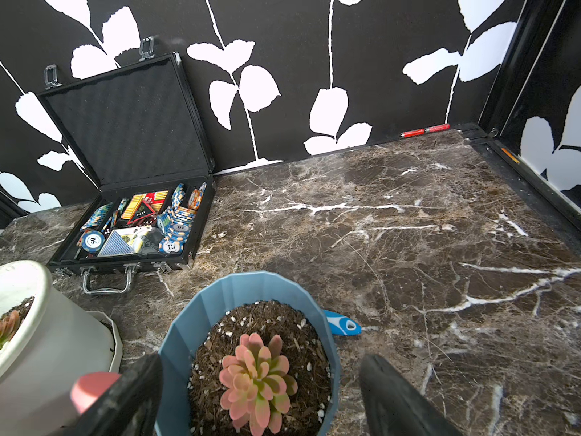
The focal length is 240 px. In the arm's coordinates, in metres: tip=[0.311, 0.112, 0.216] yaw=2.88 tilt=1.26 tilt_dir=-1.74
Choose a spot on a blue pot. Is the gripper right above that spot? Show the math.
Blue pot: pixel (236, 294)
Going straight down, the gripper lands at: (302, 420)
Offset right in the picture ≈ -0.050 m
Offset up in the picture ≈ 0.091 m
Picture right, in the arm's axes = (cos(yaw), sin(yaw)) = (cos(2.88), sin(2.88)) = (-0.966, 0.259)
Picture up, in the arm's axes = (-sin(yaw), cos(yaw)) = (-0.259, -0.966)
Move = offset right * picture right + offset up * picture up = -0.050 * (-0.966, 0.259) + 0.091 * (-0.259, -0.966) = (0.025, -0.101) m
Target = tip + move = (0.311, 0.112) + (0.025, -0.101) = (0.336, 0.011) m
Distance to move = sqrt(0.025^2 + (-0.101)^2) = 0.104 m
Lined up (within 0.02 m)? 0.104 >= 0.02, so no
